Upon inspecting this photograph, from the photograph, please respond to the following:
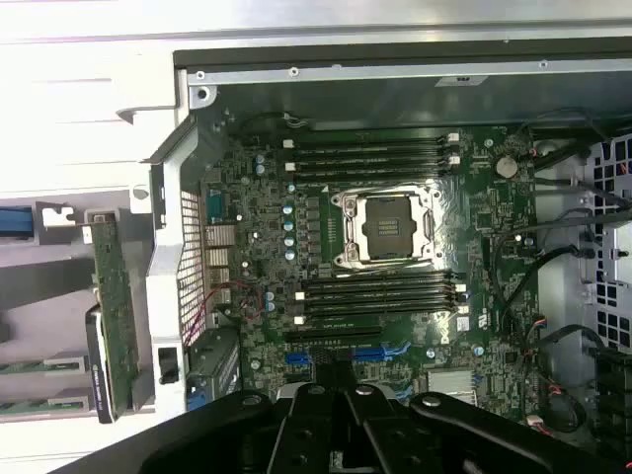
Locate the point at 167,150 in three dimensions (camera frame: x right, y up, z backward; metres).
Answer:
(-0.083, 0.051, -0.218)

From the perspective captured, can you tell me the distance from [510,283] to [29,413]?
1.560 feet

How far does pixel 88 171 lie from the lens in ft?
1.216

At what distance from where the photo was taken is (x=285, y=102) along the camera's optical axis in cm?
26.3

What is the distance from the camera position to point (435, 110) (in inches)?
12.25

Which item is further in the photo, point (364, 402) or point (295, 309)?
point (295, 309)

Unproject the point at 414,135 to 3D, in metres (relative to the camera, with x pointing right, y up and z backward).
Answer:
(0.091, 0.097, -0.357)

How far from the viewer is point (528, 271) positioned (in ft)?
1.196

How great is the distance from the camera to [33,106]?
0.368 m

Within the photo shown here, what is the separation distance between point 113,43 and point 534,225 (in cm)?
43.2

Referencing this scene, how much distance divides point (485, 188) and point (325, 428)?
1.089ft

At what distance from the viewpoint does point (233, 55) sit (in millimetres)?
206

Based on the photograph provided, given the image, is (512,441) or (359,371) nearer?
(512,441)

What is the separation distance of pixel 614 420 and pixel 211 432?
15.87 inches

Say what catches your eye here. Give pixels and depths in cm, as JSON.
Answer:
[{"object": "open silver processor socket", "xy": [388, 225], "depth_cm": 35.9}, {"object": "green motherboard", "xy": [267, 247], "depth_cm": 35.8}]

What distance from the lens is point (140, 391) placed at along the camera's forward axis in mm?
348

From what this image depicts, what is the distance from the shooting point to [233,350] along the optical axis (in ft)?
1.084
